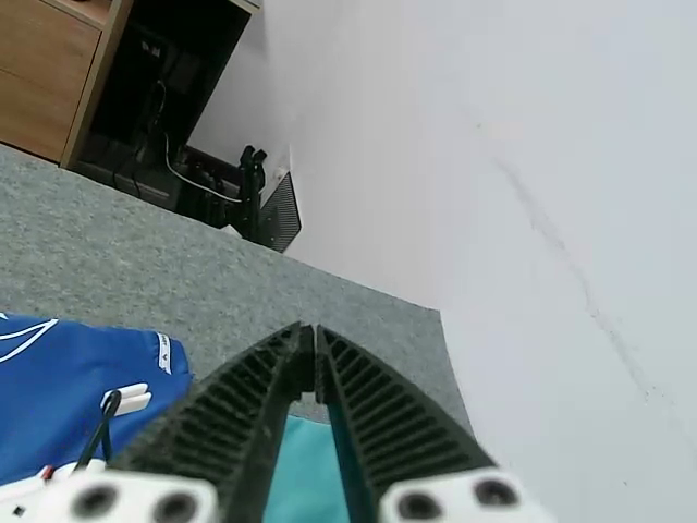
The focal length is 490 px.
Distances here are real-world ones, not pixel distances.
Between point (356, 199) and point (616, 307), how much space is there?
69.1 cm

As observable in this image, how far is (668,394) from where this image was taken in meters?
0.492

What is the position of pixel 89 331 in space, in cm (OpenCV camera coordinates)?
(-22.3, 6.6, 43.8)

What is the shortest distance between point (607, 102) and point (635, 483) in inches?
17.42

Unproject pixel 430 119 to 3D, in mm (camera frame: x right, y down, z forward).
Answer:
(171, -268, 966)

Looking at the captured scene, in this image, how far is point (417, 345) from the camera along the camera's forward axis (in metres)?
0.707

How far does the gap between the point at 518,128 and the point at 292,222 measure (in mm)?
838

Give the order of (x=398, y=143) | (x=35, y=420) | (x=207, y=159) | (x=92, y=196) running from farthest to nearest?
(x=207, y=159) → (x=398, y=143) → (x=92, y=196) → (x=35, y=420)

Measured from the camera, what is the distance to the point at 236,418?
9.4 centimetres

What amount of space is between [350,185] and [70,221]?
75.9cm

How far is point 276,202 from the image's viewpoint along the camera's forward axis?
1.646 m

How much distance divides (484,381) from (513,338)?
7.7cm

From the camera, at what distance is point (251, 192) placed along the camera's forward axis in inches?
73.07

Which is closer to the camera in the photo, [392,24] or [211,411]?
[211,411]

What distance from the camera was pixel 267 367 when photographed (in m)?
0.112

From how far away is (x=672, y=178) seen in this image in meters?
0.536

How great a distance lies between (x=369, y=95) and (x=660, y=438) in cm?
97.8

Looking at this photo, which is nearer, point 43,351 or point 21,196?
point 43,351

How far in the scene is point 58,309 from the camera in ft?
1.473

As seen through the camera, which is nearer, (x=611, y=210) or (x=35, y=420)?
(x=35, y=420)

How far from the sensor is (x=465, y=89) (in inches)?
35.03

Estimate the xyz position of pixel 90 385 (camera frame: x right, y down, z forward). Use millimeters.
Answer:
(-209, 107, 413)

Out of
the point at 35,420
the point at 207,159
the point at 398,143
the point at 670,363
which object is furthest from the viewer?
the point at 207,159
